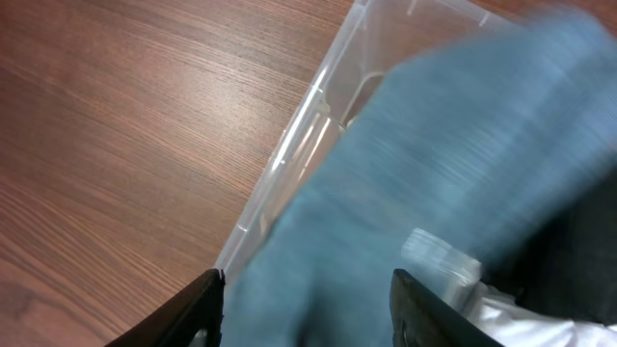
### hey, quick one: if someone slid the container at (390, 28) over to the blue garment at (474, 147), would it be getting closer to the camera or farther from it?
closer

### Can you tell me which way the gripper should slide sideways to avoid the white garment at (515, 326)?
left

### Relative to the photo, should the container at (390, 28) be pushed down or up so it arrives at the white garment at (515, 326)?
down

### Keeping the white garment at (515, 326) where it is, which way must the container at (390, 28) be moved to reach it, right or left?
right

### Express, in the camera's frame, the shift needed to bring the blue garment at (474, 147) to the location of the white garment at (515, 326): left/right, up/down, forward/back. Give it in cm.
right by 4.0; down by 12.5; forward by 1.9

